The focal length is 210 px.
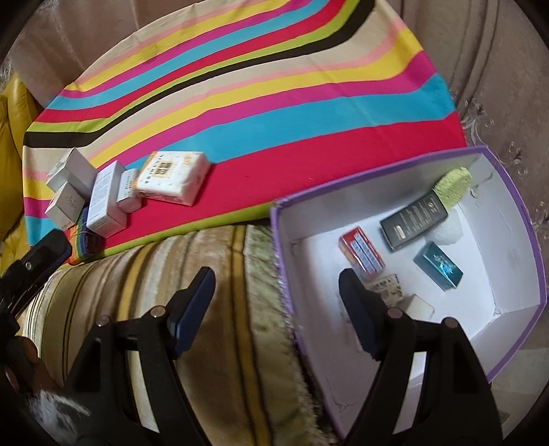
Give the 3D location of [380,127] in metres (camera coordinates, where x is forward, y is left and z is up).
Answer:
(0.206, -0.117, 0.099)

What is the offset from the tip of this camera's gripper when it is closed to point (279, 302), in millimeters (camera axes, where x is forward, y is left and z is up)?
(12, 0, -26)

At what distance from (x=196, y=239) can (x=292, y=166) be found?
10.8cm

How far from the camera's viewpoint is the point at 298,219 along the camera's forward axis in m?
0.21

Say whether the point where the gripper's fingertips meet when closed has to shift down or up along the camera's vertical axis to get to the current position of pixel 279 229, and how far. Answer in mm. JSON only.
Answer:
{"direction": "up", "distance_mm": 25}

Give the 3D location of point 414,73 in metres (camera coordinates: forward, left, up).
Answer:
(0.217, -0.210, 0.217)

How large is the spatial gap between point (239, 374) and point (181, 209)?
155mm

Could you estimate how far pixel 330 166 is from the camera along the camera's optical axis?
18.9 centimetres

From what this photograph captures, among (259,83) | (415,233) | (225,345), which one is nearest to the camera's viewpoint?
(225,345)

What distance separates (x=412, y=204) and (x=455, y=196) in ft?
0.33

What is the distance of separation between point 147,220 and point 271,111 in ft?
0.63

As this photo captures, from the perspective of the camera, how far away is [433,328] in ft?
0.20

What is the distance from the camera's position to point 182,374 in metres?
0.08

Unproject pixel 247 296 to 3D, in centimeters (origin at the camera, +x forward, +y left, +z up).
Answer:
(13.2, 2.0, -5.5)

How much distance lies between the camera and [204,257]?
14.9 cm

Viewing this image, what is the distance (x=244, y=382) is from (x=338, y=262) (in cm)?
19.1

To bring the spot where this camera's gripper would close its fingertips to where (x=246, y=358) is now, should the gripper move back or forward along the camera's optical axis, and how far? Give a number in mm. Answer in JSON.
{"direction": "back", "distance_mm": 30}

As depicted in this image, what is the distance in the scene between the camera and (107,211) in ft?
0.55

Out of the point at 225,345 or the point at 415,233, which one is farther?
the point at 415,233

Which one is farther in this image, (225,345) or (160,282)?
(160,282)

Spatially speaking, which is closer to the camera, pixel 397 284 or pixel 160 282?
pixel 160 282

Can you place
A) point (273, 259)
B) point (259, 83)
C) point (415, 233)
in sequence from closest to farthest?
point (273, 259)
point (415, 233)
point (259, 83)

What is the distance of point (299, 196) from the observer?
0.569 ft

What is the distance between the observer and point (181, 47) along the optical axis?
0.39 meters

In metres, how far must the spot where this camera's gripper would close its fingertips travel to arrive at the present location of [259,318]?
0.03

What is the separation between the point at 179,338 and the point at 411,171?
23.3cm

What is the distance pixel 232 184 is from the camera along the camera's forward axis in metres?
0.20
